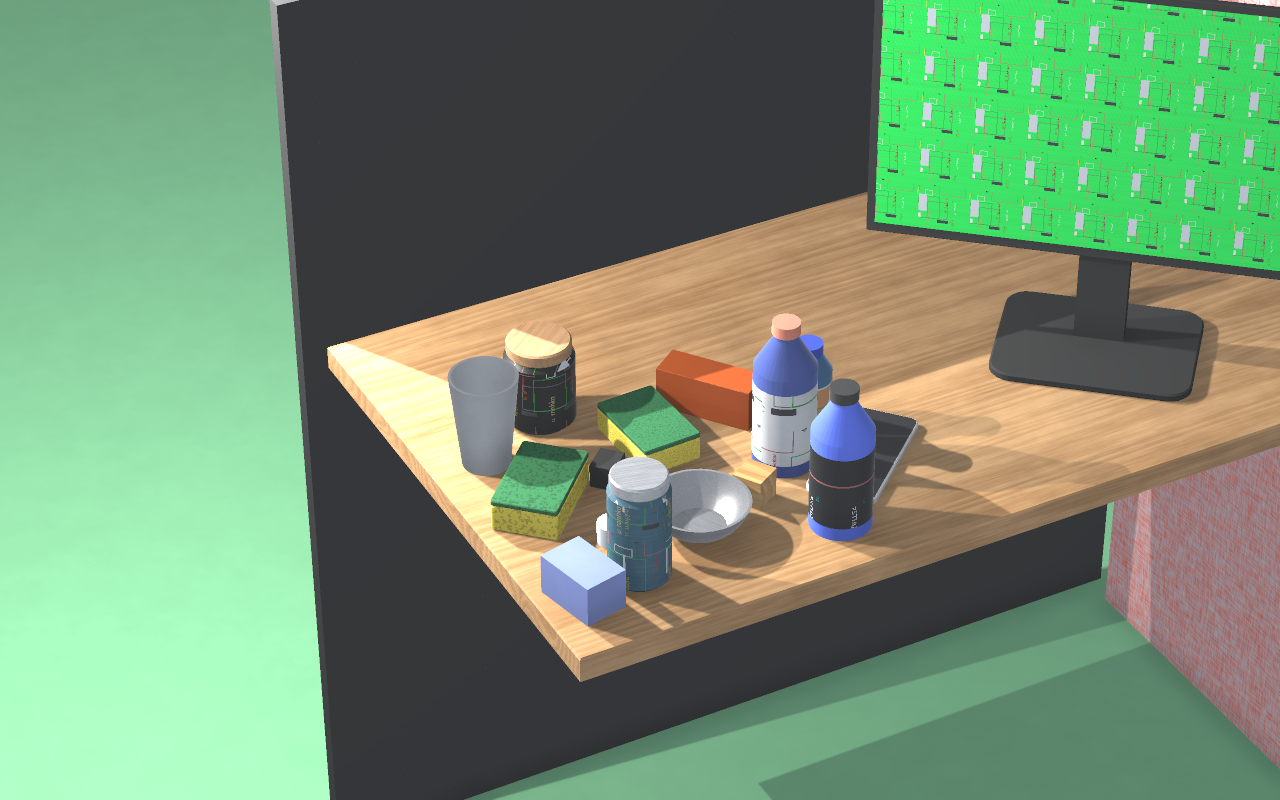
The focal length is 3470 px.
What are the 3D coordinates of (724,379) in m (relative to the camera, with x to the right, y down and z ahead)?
(0.089, -0.022, 3.670)

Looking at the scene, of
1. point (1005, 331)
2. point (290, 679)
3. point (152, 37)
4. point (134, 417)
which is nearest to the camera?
point (1005, 331)

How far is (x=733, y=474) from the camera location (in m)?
3.557

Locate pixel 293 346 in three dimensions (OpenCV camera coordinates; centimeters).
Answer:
(-51.8, -8.0, 518.4)

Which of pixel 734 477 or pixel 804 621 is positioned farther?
pixel 804 621

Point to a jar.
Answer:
[640, 522]

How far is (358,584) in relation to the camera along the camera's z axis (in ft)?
13.393

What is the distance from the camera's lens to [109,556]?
187.60 inches

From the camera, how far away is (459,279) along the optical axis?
3.918 meters

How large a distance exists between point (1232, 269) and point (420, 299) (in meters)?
0.904

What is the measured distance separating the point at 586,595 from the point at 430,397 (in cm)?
43.1

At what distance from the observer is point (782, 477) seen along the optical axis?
3606mm

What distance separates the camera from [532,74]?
381.8 cm

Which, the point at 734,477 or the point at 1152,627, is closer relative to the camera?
the point at 734,477

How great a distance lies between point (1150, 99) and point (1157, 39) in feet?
0.234

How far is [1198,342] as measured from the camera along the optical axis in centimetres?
379.1

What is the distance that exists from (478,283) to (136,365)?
1338 mm

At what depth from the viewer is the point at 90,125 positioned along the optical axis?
18.764 feet

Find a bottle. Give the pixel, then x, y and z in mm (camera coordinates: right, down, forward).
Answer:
(842, 466), at (202, 66, 3465)
